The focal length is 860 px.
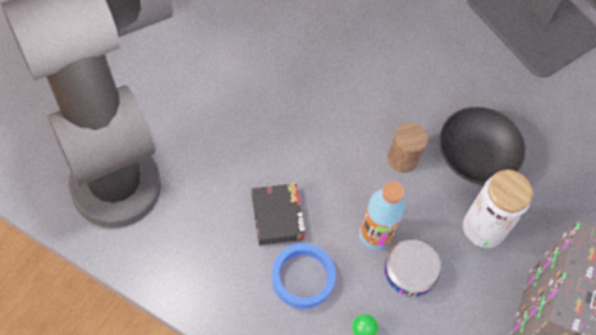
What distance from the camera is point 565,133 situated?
147.6cm

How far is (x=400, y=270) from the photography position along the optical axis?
4.292ft

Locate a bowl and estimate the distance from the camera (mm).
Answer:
(481, 143), 1451 mm

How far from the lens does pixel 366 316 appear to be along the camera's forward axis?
4.175ft

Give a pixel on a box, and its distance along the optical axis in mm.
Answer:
(278, 214), 1342 mm

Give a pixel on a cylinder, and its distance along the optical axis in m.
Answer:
(407,147), 1.350 m

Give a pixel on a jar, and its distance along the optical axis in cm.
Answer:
[498, 209], 125.2 cm

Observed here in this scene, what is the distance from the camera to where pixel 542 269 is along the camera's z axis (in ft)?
4.157

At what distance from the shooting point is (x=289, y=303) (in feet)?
4.259

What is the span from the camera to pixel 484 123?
4.769ft

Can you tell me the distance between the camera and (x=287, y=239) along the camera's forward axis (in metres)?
1.340

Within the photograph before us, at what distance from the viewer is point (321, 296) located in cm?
129.3
